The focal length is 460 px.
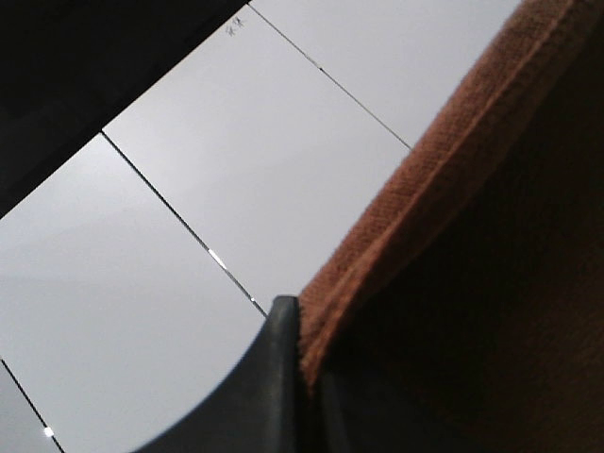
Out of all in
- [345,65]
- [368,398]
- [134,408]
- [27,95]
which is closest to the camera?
[368,398]

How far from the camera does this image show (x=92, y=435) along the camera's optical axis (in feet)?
2.270

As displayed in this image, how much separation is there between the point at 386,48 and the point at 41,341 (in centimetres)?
77.0

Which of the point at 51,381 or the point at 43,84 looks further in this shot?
the point at 43,84

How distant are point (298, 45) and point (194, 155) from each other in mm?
287

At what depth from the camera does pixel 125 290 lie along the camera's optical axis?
0.755 meters

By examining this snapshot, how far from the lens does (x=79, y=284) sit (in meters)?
0.760

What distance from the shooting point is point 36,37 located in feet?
6.642

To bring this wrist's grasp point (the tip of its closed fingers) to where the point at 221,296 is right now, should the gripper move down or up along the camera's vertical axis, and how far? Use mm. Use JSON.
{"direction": "down", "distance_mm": 114}

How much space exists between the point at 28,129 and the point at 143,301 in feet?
4.931

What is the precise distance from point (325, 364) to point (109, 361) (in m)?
0.735

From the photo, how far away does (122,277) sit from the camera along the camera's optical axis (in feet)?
2.501

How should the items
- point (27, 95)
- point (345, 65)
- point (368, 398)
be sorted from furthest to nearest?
point (27, 95), point (345, 65), point (368, 398)

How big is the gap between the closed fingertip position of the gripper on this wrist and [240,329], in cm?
63.7

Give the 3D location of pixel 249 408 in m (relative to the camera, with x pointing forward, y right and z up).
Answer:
(0.070, -0.008, -0.030)

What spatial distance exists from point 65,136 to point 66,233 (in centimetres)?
127.3

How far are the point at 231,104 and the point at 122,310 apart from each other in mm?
403

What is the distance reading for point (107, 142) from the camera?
83.9 cm

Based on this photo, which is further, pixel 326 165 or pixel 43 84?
pixel 43 84

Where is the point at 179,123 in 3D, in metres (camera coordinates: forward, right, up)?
(0.849, -0.219, 0.150)

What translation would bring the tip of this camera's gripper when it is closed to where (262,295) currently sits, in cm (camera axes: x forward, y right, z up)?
(62.4, -6.0, -11.2)

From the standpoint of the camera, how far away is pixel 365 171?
803mm

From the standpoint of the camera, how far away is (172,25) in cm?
202.6

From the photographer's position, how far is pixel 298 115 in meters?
0.843

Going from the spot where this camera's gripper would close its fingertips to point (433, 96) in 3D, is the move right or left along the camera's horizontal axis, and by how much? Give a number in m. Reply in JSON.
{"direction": "right", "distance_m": 0.240}

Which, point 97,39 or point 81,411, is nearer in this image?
point 81,411

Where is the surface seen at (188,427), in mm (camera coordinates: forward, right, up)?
(64, -15, -30)
